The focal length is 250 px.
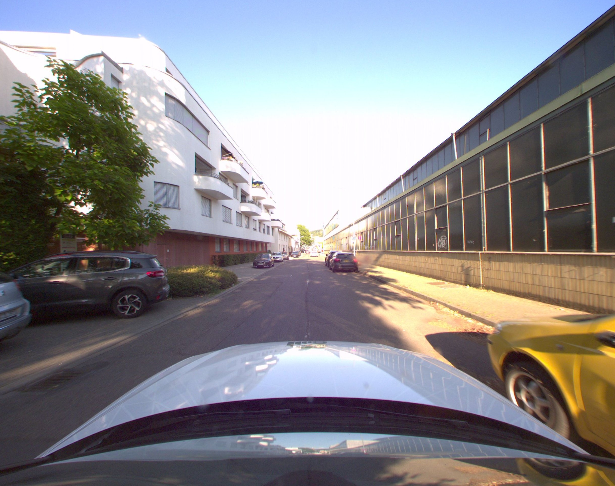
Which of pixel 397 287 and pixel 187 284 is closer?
pixel 187 284

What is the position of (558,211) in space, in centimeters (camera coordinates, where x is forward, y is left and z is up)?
(567, -567, 69)

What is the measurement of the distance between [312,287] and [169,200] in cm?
1187

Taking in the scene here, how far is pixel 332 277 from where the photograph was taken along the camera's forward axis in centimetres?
1397

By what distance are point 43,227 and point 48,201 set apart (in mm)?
1000

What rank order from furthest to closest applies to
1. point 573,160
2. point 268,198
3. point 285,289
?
point 268,198 > point 285,289 > point 573,160

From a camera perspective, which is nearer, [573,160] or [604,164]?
[604,164]

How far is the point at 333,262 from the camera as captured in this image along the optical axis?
56.5 feet

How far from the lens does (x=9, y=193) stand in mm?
8093

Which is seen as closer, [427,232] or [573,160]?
[573,160]

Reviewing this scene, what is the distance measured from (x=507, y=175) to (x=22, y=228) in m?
15.9

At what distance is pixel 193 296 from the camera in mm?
8777

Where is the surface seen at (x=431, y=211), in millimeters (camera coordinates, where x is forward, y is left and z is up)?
(11361, -5671, 1427)

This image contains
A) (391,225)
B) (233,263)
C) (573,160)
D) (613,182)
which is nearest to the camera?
(613,182)

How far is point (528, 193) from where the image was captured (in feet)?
21.1

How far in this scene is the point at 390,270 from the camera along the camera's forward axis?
633 inches

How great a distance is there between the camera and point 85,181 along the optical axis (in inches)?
348

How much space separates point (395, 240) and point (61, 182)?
17372 millimetres

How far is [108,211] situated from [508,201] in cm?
1532

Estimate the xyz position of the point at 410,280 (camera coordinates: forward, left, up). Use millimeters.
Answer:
(11050, -4590, -1662)

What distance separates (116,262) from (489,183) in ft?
35.6

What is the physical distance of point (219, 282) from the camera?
34.6ft

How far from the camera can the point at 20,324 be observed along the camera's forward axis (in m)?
4.01
